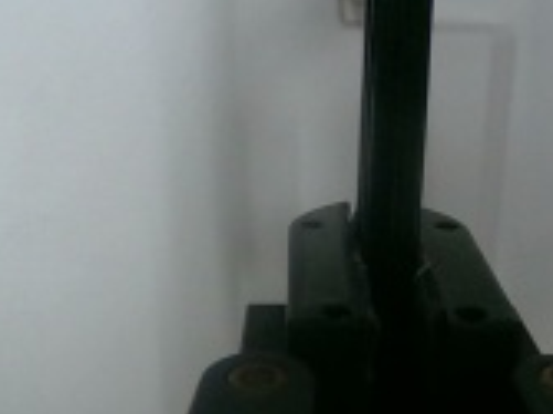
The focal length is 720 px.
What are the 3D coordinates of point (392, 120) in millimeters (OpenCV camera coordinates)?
(14, -10, 86)

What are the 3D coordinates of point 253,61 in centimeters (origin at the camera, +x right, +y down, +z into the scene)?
(-0.6, -3.8, 19.0)

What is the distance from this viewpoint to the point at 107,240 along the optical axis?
20.1 centimetres

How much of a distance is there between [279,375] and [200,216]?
0.128 m

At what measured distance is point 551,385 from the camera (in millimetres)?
71

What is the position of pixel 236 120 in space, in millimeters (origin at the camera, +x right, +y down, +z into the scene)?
(-10, -23, 193)

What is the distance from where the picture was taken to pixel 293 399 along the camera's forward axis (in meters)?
0.071

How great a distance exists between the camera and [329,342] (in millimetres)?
78

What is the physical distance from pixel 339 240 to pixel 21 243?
128mm

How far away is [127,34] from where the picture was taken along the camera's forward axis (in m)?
0.188

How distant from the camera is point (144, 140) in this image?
0.194m

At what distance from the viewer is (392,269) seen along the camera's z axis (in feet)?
0.297

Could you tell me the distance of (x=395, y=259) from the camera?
0.090m

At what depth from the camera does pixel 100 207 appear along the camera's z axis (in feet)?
0.651
